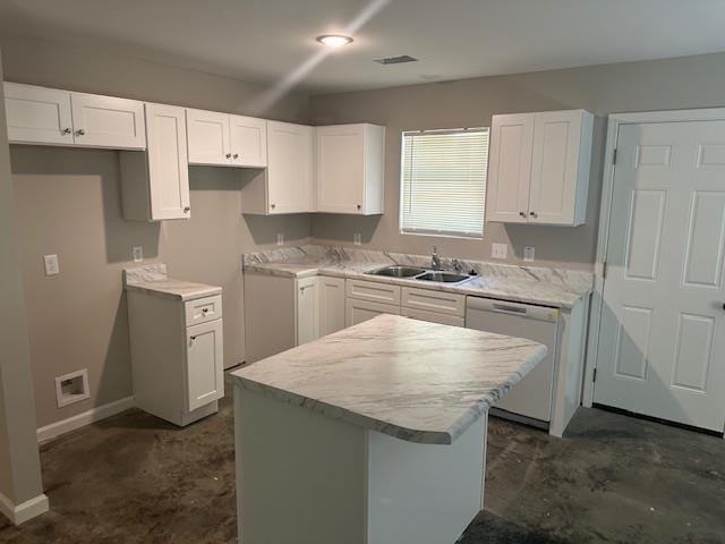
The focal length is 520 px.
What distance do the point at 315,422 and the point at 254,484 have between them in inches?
18.5

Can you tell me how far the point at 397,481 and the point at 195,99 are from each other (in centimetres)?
330

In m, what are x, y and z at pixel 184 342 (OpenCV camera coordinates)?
(-1.18, 0.47, 3.41)

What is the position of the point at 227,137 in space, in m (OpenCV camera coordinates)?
(-1.03, -1.02, 3.93)

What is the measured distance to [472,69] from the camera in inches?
152

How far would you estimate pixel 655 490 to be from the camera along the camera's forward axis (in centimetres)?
290

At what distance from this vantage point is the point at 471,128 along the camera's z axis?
4.23 m

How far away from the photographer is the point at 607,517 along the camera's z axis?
2660 mm

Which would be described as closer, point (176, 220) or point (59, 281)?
point (59, 281)

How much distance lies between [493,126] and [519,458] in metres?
2.28

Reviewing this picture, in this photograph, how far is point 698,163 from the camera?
3.37m

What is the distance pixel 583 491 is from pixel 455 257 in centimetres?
211

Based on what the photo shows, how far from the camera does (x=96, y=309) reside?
11.6ft

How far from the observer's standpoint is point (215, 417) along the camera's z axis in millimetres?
3689

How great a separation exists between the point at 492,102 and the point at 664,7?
172cm

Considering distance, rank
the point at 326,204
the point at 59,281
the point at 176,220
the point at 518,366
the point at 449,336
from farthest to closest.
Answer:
the point at 326,204
the point at 176,220
the point at 59,281
the point at 449,336
the point at 518,366

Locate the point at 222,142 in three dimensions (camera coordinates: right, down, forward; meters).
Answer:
(-1.06, -0.98, 3.89)

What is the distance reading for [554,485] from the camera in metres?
2.93

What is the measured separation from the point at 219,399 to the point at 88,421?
0.88 meters

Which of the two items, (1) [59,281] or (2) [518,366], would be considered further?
(1) [59,281]

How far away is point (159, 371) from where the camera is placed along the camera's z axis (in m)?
3.60

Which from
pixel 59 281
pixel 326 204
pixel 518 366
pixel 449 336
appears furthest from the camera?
pixel 326 204

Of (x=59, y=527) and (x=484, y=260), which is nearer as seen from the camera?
(x=59, y=527)
